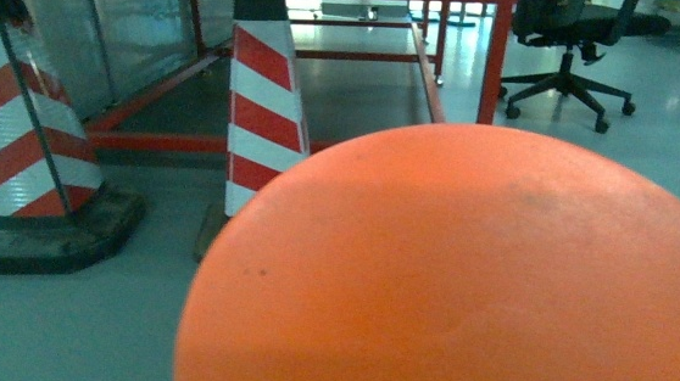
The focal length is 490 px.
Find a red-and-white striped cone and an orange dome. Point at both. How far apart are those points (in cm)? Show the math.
Red-and-white striped cone: pixel (38, 174), depth: about 106.6 cm
Orange dome: pixel (455, 321), depth: about 6.8 cm
Gap across the image: about 73.0 cm
Depth gap = 106.6 - 6.8 = 99.8 cm
Distance = sqrt(gap across the image^2 + depth gap^2) = sqrt(73.0^2 + 99.8^2) = 123.6 cm
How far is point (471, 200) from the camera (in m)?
0.082
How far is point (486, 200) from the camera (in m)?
0.082
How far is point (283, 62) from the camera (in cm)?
101.3
